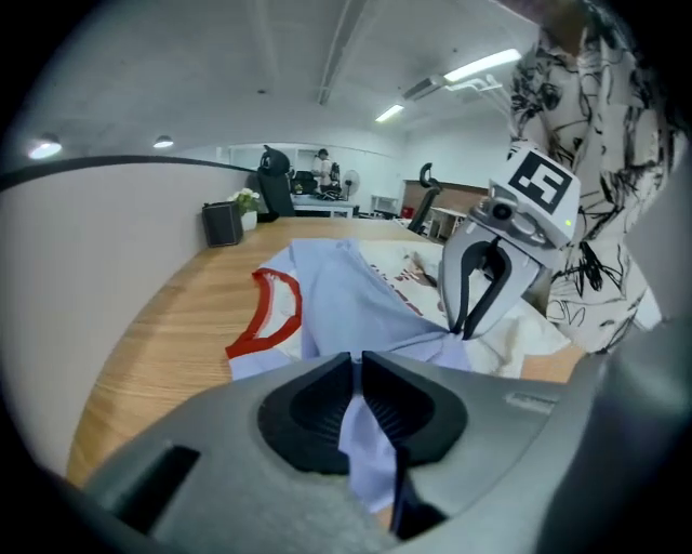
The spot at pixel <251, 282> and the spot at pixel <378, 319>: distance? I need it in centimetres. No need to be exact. Just about 23 cm.
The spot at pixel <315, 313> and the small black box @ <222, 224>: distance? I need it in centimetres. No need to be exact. Just about 40 cm.
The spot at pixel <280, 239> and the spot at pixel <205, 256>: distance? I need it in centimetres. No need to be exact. Just about 22 cm.
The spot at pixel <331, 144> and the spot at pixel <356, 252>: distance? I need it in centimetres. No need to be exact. Just about 543 cm.
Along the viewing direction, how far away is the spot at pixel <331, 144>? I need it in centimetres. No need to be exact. The camera is 416 cm from the spot at pixel <331, 144>.
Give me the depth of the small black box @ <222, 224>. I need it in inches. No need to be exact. 15 in.
